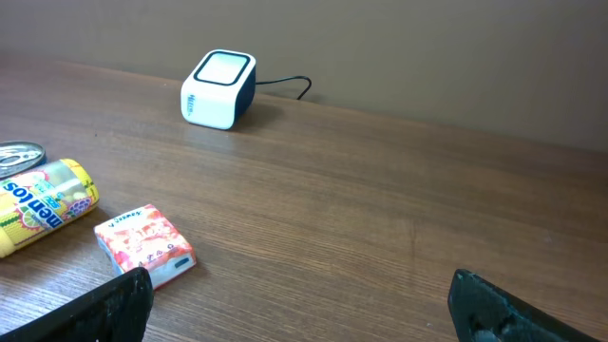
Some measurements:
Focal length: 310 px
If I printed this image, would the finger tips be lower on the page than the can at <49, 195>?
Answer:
Yes.
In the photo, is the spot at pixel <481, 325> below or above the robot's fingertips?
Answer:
In the photo, the spot at pixel <481, 325> is below the robot's fingertips.
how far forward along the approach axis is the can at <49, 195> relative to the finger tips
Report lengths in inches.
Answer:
About 6.3 in along the axis.
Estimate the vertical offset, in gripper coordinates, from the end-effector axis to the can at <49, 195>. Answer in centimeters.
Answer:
Move 5.9 cm down.
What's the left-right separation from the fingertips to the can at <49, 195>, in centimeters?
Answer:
My estimate is 22.0 cm to the left.
